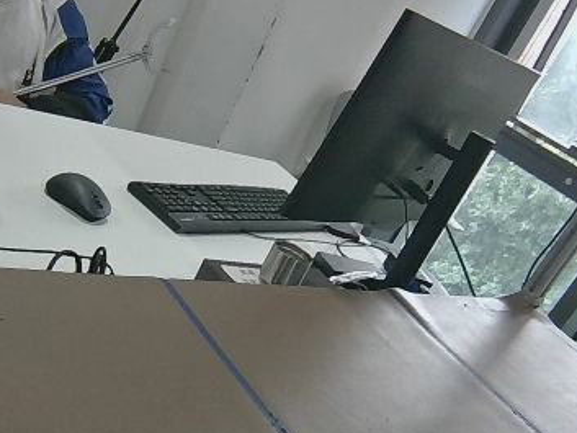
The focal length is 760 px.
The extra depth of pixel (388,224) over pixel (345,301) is 320 millimetres.
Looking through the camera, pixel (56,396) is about 567 millimetres away.
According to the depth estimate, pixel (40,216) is 1027 millimetres from the camera.
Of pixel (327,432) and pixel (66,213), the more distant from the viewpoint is pixel (66,213).
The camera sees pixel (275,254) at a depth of 1019 millimetres.
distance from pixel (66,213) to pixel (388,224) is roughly 555 millimetres
